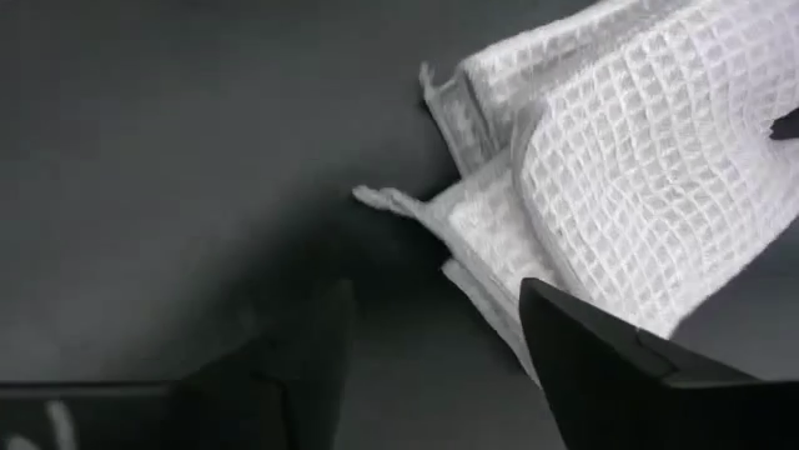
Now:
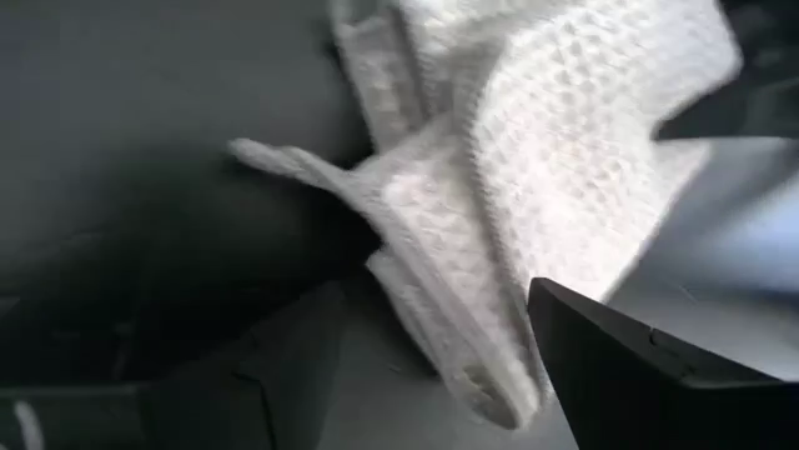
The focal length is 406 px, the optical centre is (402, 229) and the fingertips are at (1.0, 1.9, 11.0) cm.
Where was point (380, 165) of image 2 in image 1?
[448, 197]
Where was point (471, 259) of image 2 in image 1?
[523, 266]
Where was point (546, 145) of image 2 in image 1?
[615, 164]
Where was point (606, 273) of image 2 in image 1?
[695, 277]
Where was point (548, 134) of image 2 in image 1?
[619, 153]
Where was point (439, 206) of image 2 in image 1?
[495, 227]
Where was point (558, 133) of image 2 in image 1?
[631, 150]
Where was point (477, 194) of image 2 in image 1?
[529, 217]
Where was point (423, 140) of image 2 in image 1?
[485, 174]
